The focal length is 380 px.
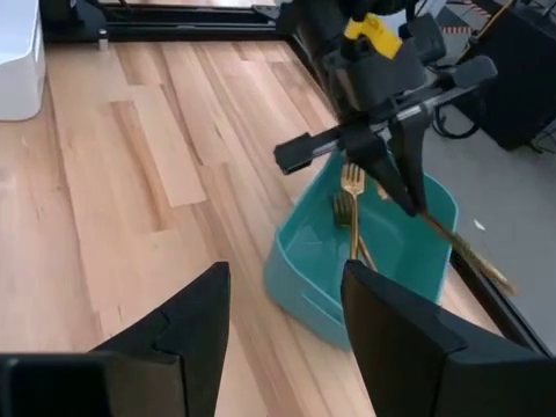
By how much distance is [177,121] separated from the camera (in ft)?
1.546

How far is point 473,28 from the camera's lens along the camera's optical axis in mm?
3126

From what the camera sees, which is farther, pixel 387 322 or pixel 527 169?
pixel 527 169

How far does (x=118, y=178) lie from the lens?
392mm

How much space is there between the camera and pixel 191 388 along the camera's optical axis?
0.205 feet

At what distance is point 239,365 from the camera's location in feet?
1.037

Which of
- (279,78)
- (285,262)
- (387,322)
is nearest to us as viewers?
(387,322)

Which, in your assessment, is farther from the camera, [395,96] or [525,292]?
[525,292]

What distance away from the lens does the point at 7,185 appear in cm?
34.8

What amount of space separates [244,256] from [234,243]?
0.018m

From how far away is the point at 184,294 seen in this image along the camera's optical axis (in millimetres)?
80

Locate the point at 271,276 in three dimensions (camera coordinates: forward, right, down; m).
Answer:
(0.335, -0.006, 0.060)

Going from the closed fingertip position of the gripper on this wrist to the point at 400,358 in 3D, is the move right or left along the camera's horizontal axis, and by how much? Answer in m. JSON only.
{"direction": "right", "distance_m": 0.021}

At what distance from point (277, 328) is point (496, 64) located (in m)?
2.306

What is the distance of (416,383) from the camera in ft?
0.229

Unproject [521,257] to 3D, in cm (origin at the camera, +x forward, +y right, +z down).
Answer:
(178.4, 111.7, 22.6)

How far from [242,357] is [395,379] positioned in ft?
0.875

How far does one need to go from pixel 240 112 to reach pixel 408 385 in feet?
1.575

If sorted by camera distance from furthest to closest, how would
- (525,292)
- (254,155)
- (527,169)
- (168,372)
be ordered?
1. (527,169)
2. (525,292)
3. (254,155)
4. (168,372)

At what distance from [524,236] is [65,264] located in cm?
208.0

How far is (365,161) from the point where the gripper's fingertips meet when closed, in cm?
22.4

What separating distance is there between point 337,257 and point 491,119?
2238 millimetres

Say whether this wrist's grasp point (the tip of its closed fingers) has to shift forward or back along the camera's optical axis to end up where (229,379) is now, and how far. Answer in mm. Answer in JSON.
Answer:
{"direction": "forward", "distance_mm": 197}

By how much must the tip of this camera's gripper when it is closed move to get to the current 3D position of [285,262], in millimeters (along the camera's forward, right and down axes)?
(187, 2, 23)

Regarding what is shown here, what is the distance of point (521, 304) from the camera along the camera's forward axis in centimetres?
161.8

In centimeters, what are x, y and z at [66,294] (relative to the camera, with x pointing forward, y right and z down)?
(30.6, -18.0, 7.3)

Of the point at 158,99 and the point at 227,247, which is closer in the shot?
the point at 227,247
